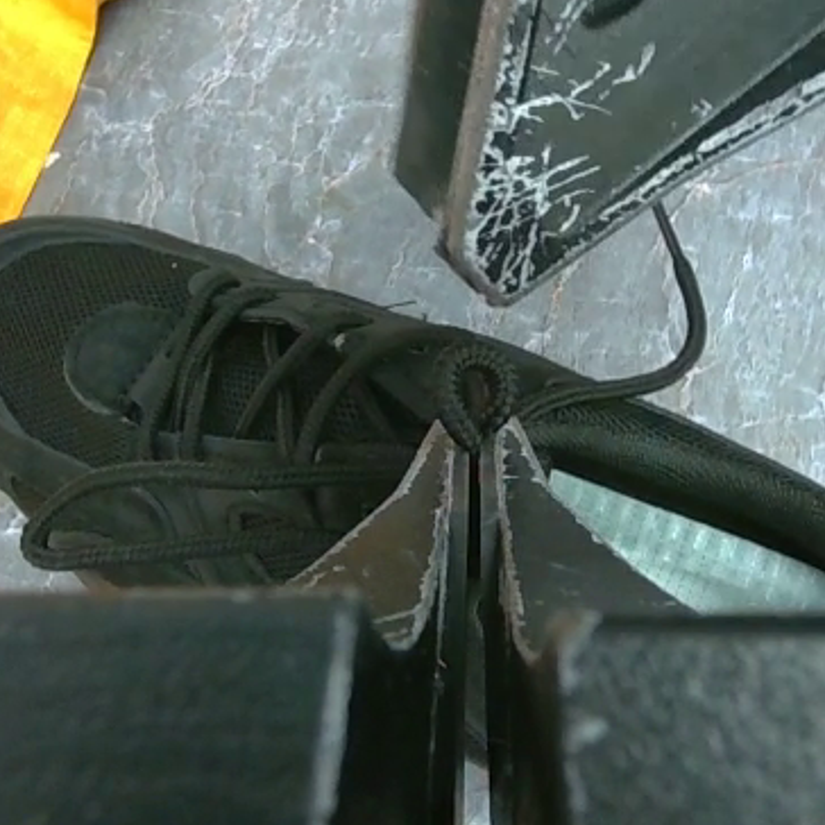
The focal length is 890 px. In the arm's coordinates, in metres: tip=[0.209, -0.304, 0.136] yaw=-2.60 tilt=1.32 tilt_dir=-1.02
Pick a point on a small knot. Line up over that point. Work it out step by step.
Small knot: pixel (472, 375)
Spot straight below the gripper: (495, 569)
Error right in the picture ~ -0.002 m
Error up in the picture ~ 0.015 m
Picture right, in the arm's axes = (cos(yaw), sin(yaw)) = (cos(-2.60), sin(-2.60)) = (-0.857, -0.516)
Picture up, in the arm's axes = (-sin(yaw), cos(yaw)) = (0.516, -0.857)
Move = error right * picture right + error up * picture up = -0.002 * (-0.857, -0.516) + 0.015 * (0.516, -0.857) = (0.009, -0.012) m
Target = tip + move = (0.209, -0.304) + (0.009, -0.012) = (0.218, -0.316) m
Distance to move = sqrt(0.009**2 + (-0.012)**2) = 0.015 m
Lined up before moving (within 0.02 m)? 0.015 < 0.02, so yes
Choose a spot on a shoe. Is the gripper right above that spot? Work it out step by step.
Shoe: pixel (191, 415)
Spot straight below the gripper: (495, 569)
Error right in the picture ~ -0.065 m
Error up in the picture ~ 0.018 m
Picture right, in the arm's axes = (cos(yaw), sin(yaw)) = (cos(-2.60), sin(-2.60)) = (-0.857, -0.516)
Picture up, in the arm's axes = (-sin(yaw), cos(yaw)) = (0.516, -0.857)
Move = error right * picture right + error up * picture up = -0.065 * (-0.857, -0.516) + 0.018 * (0.516, -0.857) = (0.065, 0.018) m
Target = tip + move = (0.209, -0.304) + (0.065, 0.018) = (0.274, -0.286) m
Distance to move = sqrt(0.065**2 + 0.018**2) = 0.067 m
Lined up (within 0.02 m)? 0.067 >= 0.02, so no
